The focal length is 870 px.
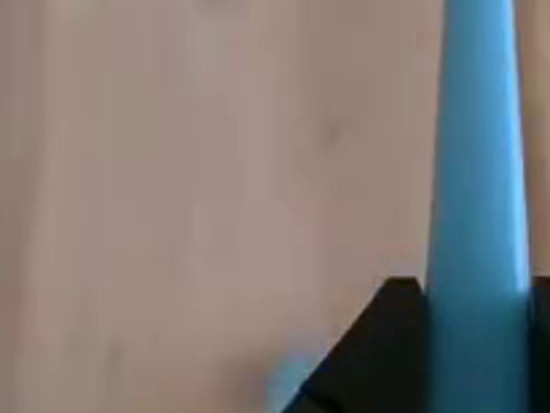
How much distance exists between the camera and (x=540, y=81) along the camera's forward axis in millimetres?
185

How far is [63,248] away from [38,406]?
29mm

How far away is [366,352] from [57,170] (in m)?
0.104

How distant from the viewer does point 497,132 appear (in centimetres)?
9.6

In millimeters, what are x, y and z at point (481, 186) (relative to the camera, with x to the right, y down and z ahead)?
(23, -2, 95)

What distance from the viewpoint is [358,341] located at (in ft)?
0.278

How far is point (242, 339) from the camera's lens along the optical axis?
166 millimetres

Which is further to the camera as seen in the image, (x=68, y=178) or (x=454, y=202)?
(x=68, y=178)

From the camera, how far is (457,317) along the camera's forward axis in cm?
9.2

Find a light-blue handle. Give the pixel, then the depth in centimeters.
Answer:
(478, 89), 9.7 centimeters

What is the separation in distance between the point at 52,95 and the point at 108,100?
11 millimetres

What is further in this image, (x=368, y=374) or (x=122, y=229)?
(x=122, y=229)

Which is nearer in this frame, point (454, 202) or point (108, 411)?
point (454, 202)

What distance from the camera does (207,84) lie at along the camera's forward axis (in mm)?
178

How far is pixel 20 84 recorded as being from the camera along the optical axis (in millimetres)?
175

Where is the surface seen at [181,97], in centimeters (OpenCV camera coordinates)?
(-1.8, -2.2, 17.7)

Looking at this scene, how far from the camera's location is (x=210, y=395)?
164 mm

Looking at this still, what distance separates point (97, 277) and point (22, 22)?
54 mm
